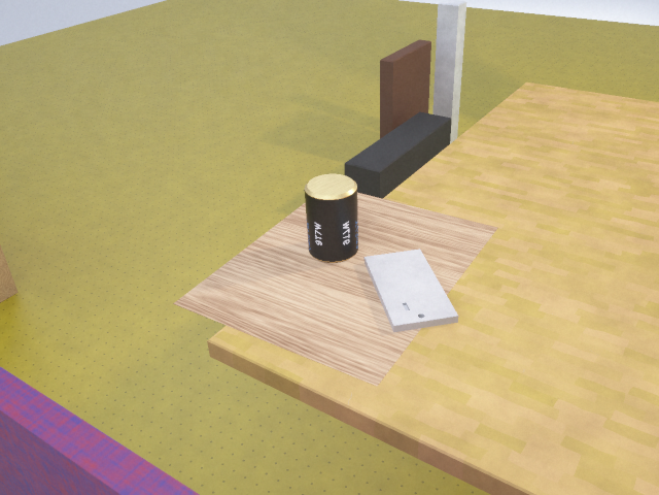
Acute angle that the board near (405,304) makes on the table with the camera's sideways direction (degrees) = 79
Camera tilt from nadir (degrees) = 57
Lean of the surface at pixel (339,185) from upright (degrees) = 90
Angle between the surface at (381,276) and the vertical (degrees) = 90
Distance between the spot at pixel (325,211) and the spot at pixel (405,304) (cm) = 16.8
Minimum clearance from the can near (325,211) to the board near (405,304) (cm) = 1.9
